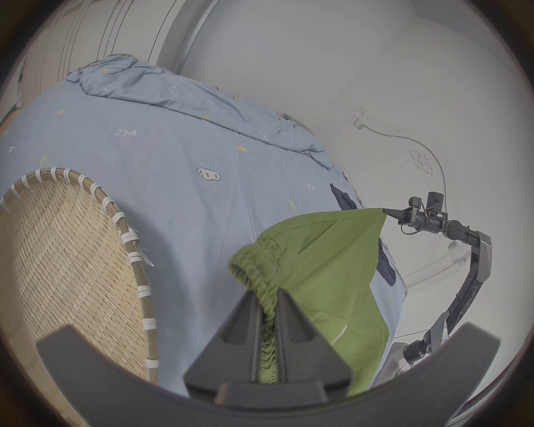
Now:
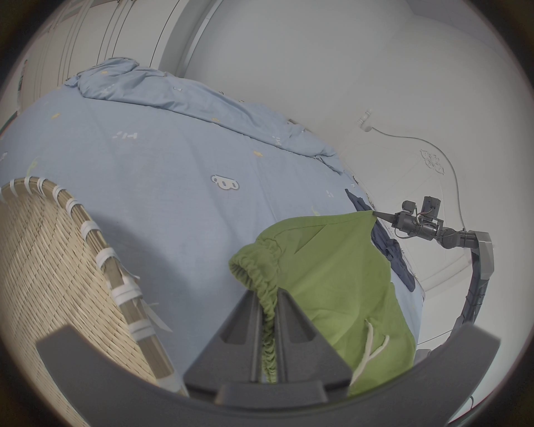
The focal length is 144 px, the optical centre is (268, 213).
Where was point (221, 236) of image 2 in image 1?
[200, 216]
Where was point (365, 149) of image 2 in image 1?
[356, 147]
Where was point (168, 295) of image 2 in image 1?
[156, 256]
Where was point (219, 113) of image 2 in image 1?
[210, 110]
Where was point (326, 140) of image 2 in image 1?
[320, 136]
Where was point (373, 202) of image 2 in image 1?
[360, 198]
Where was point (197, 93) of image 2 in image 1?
[190, 91]
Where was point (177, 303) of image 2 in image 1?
[162, 262]
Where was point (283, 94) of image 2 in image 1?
[279, 89]
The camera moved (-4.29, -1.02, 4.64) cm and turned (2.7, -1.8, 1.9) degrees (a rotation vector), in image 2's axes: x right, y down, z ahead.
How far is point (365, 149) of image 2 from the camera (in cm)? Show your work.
In image 1: (356, 147)
Lens distortion: too large to triangulate
Depth by eye ≈ 100.4 cm
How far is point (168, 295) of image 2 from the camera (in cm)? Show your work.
In image 1: (156, 256)
Lens distortion: too large to triangulate
Depth by eye ≈ 10.7 cm
